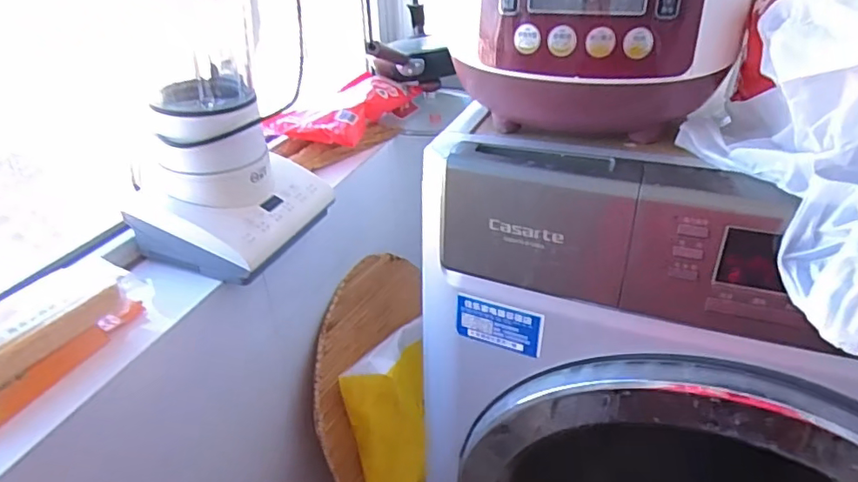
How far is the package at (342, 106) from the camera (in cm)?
116.4
